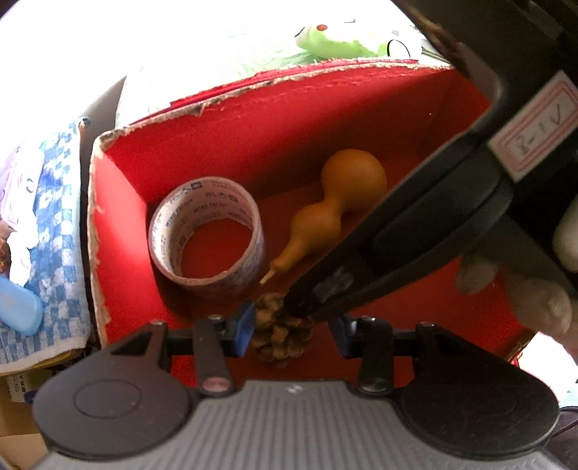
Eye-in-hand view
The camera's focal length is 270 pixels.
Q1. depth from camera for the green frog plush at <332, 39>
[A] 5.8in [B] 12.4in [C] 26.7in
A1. [B]

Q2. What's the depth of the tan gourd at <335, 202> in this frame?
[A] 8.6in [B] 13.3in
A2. [A]

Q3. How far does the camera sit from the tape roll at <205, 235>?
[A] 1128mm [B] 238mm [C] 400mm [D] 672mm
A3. [B]

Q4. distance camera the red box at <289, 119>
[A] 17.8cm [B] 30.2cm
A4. [A]

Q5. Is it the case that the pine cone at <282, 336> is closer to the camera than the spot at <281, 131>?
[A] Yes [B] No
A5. [A]

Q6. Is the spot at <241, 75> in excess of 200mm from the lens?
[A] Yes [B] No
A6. [A]

